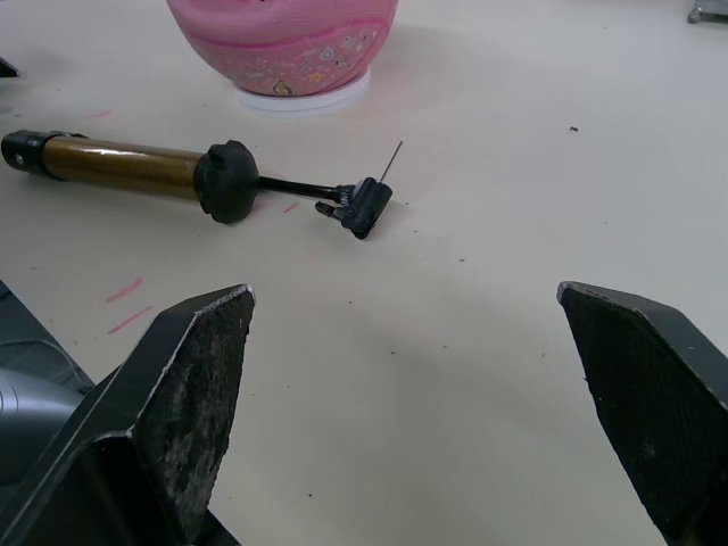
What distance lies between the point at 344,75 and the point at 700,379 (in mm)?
303

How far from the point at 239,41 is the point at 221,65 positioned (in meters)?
0.035

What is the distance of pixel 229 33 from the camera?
283mm

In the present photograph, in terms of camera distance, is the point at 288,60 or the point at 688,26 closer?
the point at 288,60

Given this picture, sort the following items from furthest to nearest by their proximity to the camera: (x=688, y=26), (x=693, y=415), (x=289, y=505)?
(x=688, y=26) → (x=289, y=505) → (x=693, y=415)

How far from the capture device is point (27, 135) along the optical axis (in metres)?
0.287

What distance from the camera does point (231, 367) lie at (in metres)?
0.088

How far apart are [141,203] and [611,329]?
0.270m

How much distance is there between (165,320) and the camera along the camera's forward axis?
0.072m

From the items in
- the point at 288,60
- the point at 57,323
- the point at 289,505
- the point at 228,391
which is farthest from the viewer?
the point at 288,60

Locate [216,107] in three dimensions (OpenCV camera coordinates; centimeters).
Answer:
(-12.0, -13.1, 36.2)

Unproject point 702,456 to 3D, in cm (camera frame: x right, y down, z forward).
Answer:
(4.7, 2.6, 6.0)

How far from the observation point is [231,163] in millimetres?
234

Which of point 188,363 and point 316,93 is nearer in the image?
point 188,363

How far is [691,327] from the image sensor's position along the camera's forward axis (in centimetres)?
7.0

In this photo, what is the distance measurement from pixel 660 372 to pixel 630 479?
0.072ft

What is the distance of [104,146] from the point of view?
0.890 ft

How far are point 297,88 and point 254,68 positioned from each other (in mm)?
32

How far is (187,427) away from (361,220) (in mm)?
166

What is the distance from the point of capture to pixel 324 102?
0.333m

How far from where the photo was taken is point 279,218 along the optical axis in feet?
0.829

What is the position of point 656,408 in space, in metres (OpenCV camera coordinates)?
(0.046, 0.022, 0.069)

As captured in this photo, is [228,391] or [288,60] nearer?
[228,391]
